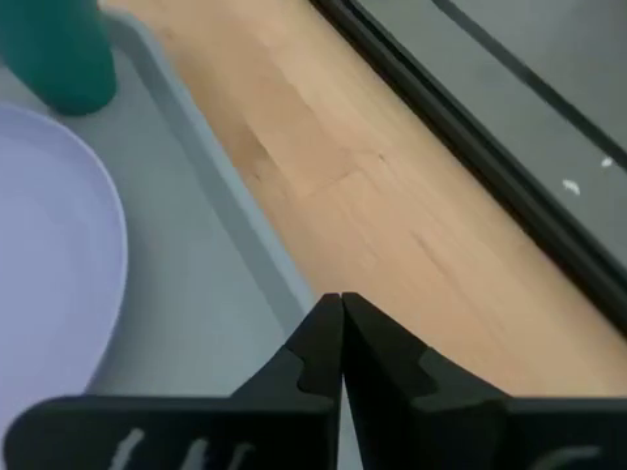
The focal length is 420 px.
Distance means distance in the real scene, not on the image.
dist point (97,357) to point (214,131): 17 cm
distance from camera to point (101,240): 24 cm
point (495,276) depth (from camera): 26 cm
depth order point (30,31) vs point (214,131) - farther: point (214,131)
farther target (point (97,357), point (584,310)): point (584,310)
estimated depth of point (615,170): 132 cm
3D distance between point (615,170) and point (30,31): 154 cm
spatial distance point (584,310) to point (495,276): 5 cm
